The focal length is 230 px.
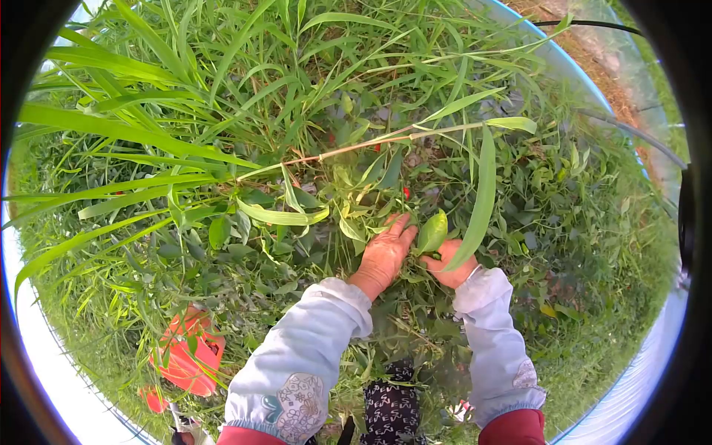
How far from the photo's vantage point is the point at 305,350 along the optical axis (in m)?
0.242

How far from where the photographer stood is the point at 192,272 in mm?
372

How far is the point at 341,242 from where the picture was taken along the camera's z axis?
48.4 centimetres

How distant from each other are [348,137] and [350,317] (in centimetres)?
28.1

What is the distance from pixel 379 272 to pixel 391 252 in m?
0.039

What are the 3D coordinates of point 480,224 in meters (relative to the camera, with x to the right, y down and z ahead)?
(0.082, 0.002, 0.126)

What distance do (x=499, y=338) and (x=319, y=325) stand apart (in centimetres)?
26.1

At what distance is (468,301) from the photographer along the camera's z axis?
29.0 centimetres

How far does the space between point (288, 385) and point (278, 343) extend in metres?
0.063

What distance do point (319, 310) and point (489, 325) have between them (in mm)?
250

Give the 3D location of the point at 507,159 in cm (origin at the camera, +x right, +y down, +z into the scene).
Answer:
(39.8, -15.3, 45.8)

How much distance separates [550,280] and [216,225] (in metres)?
1.287

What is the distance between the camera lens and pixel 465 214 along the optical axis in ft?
1.723

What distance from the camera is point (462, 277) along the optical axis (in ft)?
1.025

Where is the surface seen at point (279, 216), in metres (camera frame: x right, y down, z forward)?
(-0.066, -0.004, 0.208)

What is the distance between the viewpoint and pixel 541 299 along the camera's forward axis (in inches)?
16.33

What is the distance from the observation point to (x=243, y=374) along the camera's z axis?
0.200m

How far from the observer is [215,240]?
24.1cm
